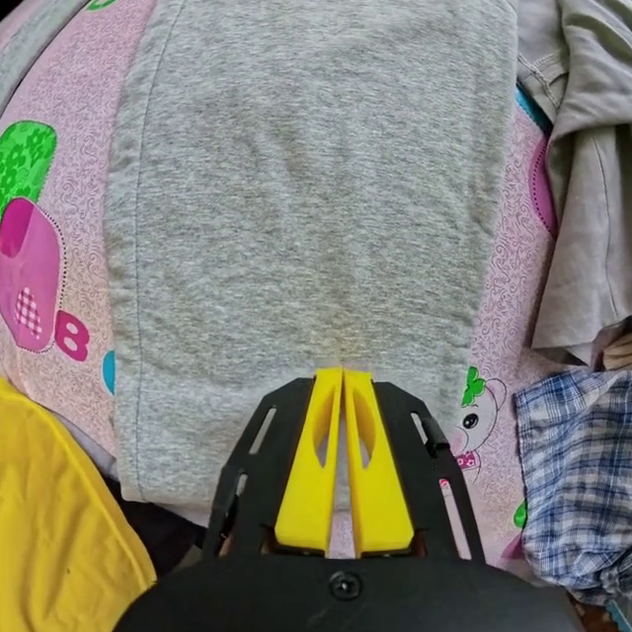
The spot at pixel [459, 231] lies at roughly 0.172 metres from the camera.
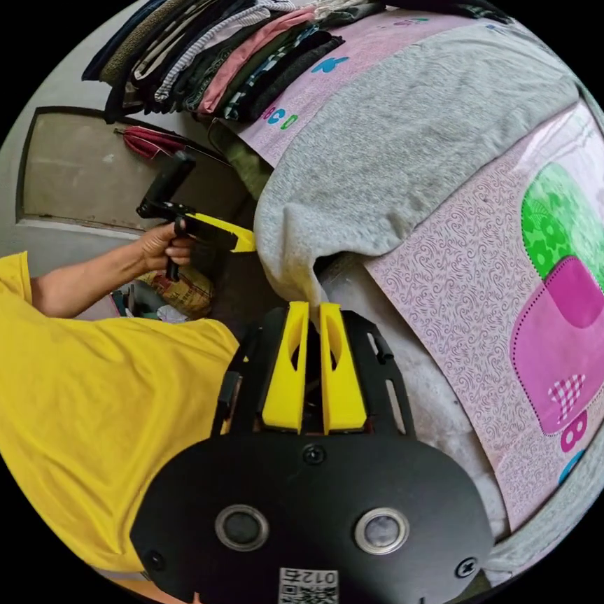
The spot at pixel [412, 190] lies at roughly 0.140 metres from the camera.
